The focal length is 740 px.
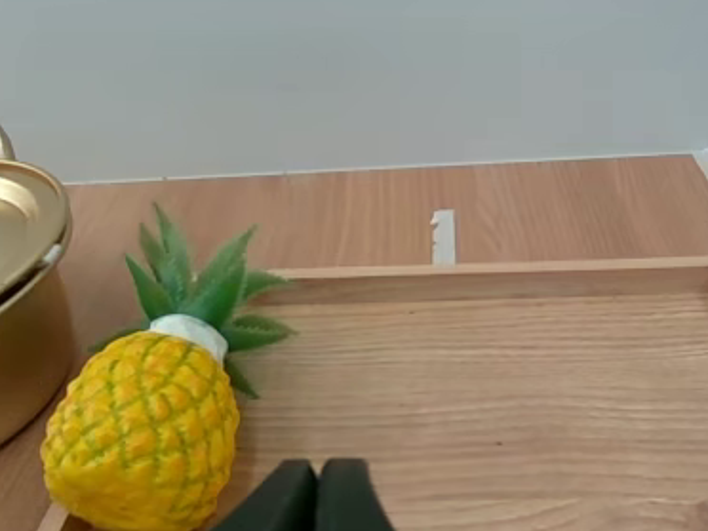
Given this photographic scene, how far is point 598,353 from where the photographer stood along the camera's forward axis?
302mm

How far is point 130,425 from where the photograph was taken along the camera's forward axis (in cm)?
22.2

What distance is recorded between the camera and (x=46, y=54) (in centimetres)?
46.1

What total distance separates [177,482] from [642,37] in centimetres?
35.2

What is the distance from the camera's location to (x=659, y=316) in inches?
12.42

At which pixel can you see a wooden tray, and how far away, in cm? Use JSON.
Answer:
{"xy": [550, 398], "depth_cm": 28.4}

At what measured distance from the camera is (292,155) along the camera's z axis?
19.11 inches

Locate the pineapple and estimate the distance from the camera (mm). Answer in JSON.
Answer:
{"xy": [147, 431], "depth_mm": 222}

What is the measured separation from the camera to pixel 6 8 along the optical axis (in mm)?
446

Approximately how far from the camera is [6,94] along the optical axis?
1.575 ft

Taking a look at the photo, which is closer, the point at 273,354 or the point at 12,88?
the point at 273,354

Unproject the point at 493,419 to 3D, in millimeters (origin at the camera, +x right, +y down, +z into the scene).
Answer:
(54, 59, 279)

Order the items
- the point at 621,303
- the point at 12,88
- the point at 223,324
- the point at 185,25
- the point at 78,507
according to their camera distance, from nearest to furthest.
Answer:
the point at 78,507 < the point at 223,324 < the point at 621,303 < the point at 185,25 < the point at 12,88

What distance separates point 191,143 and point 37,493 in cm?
26.2

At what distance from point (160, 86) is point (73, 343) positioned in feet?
0.62

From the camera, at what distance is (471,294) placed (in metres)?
0.34

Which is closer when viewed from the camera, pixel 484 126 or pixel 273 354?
pixel 273 354

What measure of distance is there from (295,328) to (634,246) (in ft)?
0.60

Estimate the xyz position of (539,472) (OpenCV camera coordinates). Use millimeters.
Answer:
(66, 73, 254)
